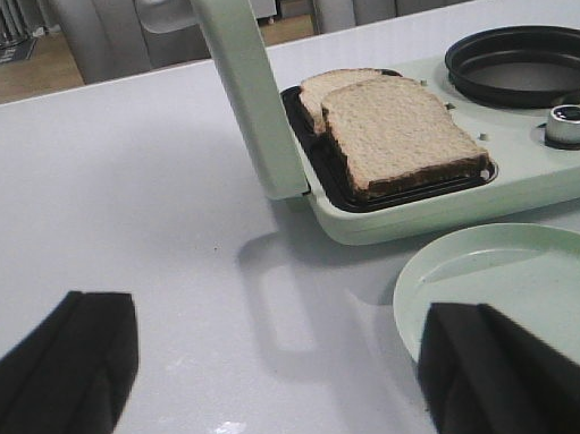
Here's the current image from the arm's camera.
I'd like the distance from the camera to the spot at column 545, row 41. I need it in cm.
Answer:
61.2 cm
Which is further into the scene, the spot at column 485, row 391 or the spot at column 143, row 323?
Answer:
The spot at column 143, row 323
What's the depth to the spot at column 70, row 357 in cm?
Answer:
8.5 cm
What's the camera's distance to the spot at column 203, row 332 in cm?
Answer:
42.6 cm
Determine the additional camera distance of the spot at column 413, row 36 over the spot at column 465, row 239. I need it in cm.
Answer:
41.0 cm
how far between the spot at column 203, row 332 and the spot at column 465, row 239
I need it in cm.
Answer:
21.7 cm
